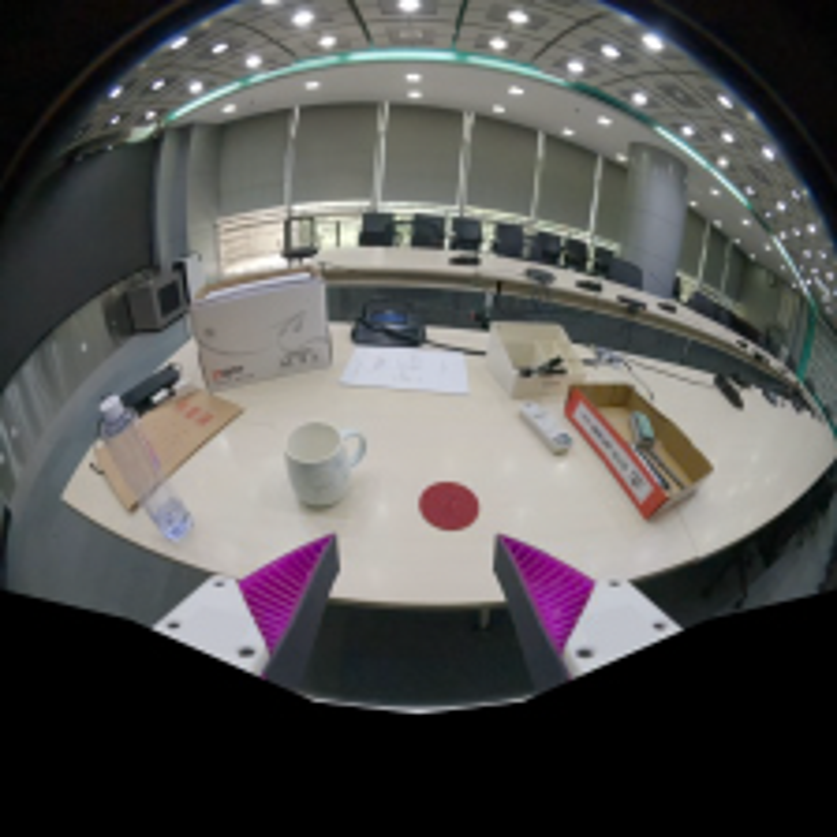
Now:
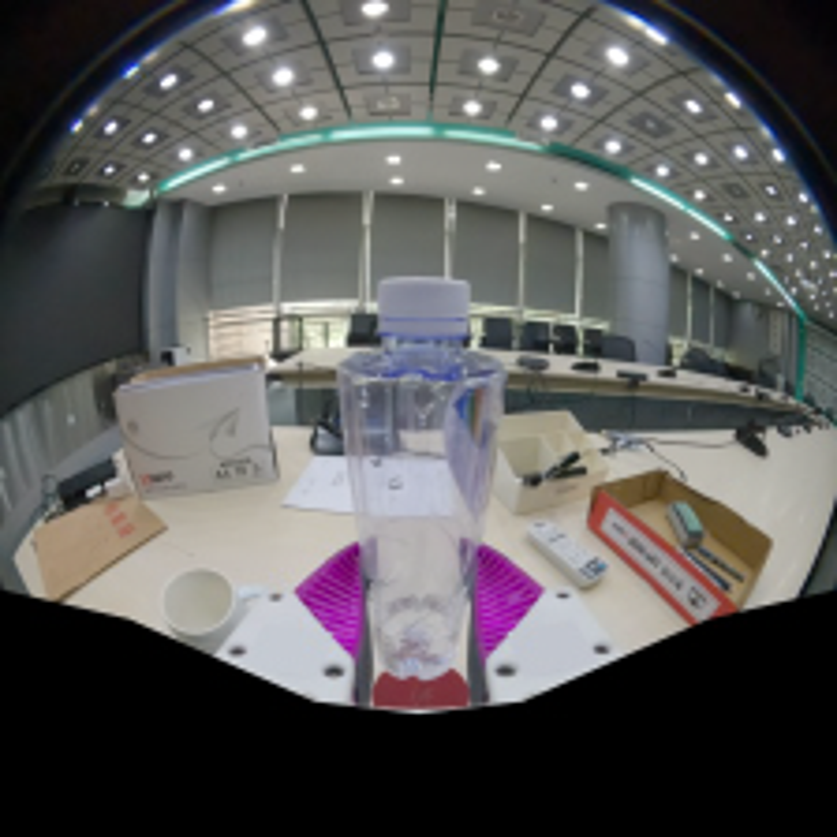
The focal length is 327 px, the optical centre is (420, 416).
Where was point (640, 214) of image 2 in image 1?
[662, 158]
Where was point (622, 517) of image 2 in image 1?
[589, 411]
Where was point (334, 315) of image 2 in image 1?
[345, 214]
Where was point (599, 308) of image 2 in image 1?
[612, 230]
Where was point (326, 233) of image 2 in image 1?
[340, 139]
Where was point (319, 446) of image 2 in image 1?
[359, 338]
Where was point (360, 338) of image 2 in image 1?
[372, 236]
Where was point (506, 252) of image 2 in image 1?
[523, 165]
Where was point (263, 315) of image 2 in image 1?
[273, 218]
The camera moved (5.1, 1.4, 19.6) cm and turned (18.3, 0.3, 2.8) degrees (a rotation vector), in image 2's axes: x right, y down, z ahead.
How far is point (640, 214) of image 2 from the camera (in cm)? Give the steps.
In image 1: (662, 158)
Lens distortion: too large to triangulate
Depth ≈ 304.0 cm
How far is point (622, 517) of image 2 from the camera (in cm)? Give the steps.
In image 1: (589, 411)
Lens distortion: too large to triangulate
Depth ≈ 39.3 cm
